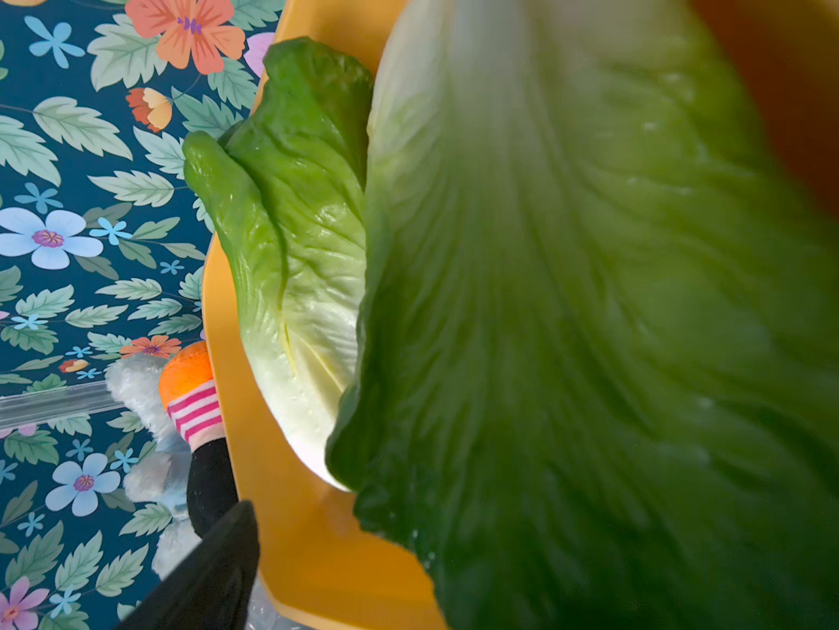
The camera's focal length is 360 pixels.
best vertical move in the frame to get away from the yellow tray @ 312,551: up
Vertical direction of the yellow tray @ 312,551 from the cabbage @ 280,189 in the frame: down
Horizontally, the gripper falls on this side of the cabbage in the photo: right
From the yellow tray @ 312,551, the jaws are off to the right as seen in the photo.
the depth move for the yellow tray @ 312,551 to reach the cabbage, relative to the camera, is closer
